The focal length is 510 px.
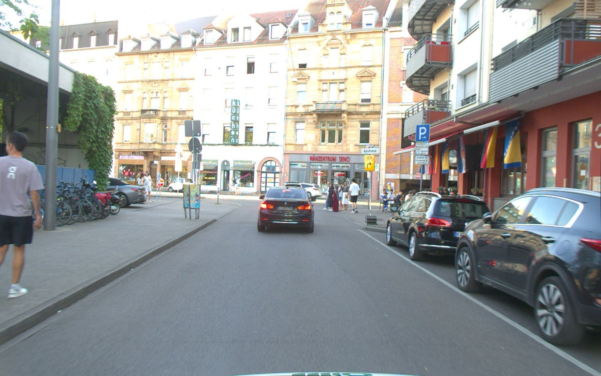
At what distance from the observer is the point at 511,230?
266 inches

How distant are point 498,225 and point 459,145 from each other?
1523 centimetres

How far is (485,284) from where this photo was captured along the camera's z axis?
787 centimetres

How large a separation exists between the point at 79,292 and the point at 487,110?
46.4 ft

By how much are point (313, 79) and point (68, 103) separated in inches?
1404

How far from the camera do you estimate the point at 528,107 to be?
1551 centimetres

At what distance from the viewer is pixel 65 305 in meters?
6.12

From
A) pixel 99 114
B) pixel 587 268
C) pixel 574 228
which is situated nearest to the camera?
pixel 587 268

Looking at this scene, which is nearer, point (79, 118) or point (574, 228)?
point (574, 228)

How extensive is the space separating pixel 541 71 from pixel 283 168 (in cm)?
4367

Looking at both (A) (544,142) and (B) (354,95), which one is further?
(B) (354,95)

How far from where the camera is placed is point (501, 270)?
6.94 m

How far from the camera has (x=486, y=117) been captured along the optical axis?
18.1m

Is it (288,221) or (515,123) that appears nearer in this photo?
(288,221)

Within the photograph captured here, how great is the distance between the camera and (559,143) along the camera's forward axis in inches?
561

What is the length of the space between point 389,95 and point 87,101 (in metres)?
36.5

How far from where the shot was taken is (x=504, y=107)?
52.9ft

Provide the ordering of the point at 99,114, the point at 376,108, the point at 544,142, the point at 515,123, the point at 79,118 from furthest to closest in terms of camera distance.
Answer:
1. the point at 376,108
2. the point at 99,114
3. the point at 79,118
4. the point at 515,123
5. the point at 544,142

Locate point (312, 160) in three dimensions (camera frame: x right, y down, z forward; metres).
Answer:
(0.81, -2.49, 54.28)

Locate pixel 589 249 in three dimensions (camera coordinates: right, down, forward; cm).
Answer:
(291, 63, 517)

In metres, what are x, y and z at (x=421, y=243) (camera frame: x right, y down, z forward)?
(2.42, 1.18, 10.58)

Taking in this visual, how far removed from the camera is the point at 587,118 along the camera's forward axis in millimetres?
13153

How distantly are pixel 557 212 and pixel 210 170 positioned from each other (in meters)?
54.9
